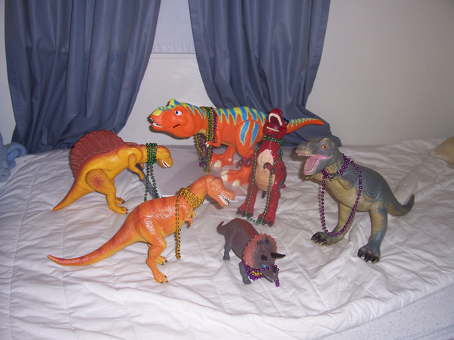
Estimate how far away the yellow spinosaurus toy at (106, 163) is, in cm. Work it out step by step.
Endpoints: (53, 209), (168, 149)
Physical size ≈ 34.6 cm
Size in the image = √((168 − 53)² + (209 − 149)²) = 130 px
Focal length ≈ 450 px
Depth = focal length × physical size / size in the image = 450 × 34.6 / 130 = 119.8 cm
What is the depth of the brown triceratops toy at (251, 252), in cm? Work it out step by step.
Endpoints: (221, 221), (277, 286)
Physical size ≈ 18.6 cm
Size in the image = √((277 − 221)² + (286 − 221)²) = 86 px
Depth = focal length × physical size / size in the image = 450 × 18.6 / 86 = 97.3 cm
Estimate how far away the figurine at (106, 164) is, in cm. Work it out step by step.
Endpoints: (52, 209), (170, 153)
Physical size ≈ 34.7 cm
Size in the image = √((170 − 52)² + (209 − 153)²) = 131 px
Depth = focal length × physical size / size in the image = 450 × 34.7 / 131 = 119.2 cm
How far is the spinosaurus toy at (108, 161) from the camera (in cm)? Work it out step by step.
Endpoints: (70, 162), (173, 162)
Physical size ≈ 27.3 cm
Size in the image = 173 − 70 = 103 px
Depth = focal length × physical size / size in the image = 450 × 27.3 / 103 = 119.3 cm
